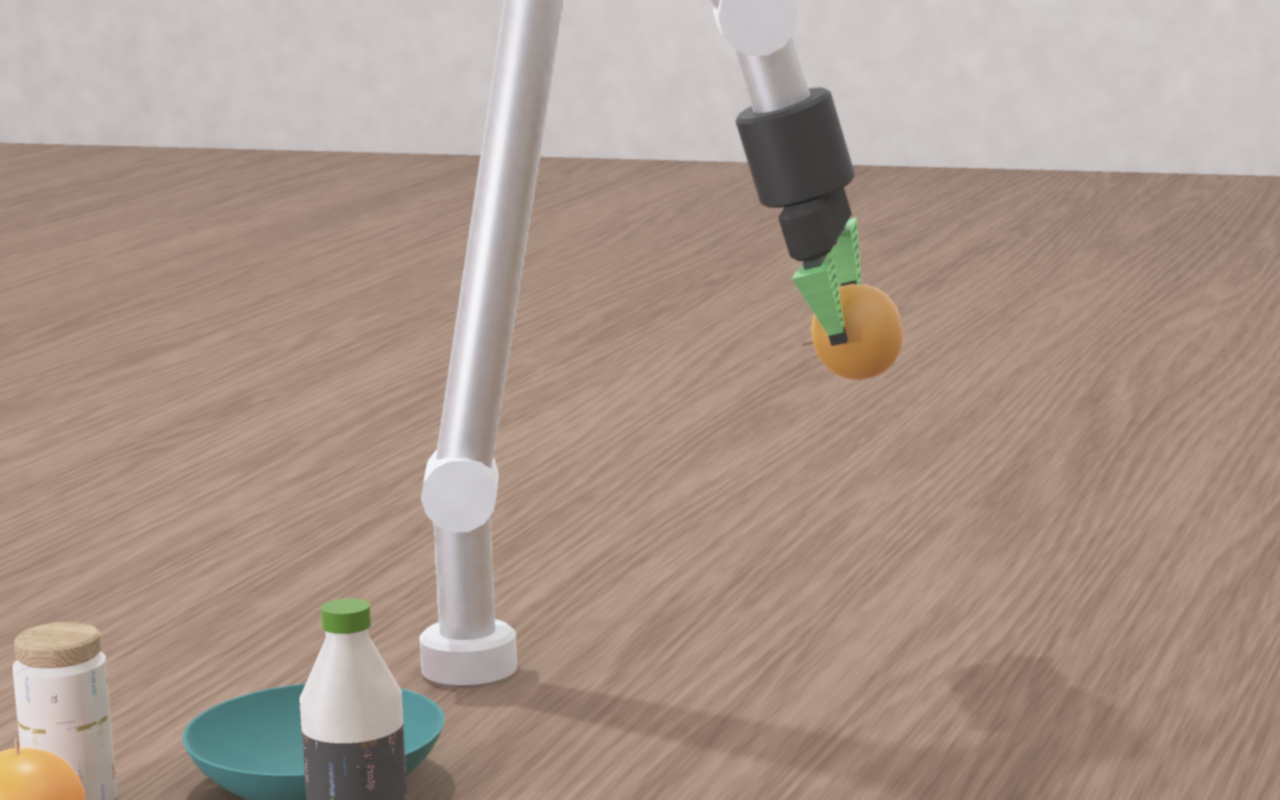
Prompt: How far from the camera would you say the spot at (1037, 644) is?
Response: 2.01 m.

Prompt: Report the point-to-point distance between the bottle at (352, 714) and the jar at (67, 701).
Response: 0.27 m.

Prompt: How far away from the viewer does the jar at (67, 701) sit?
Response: 1.70 m.

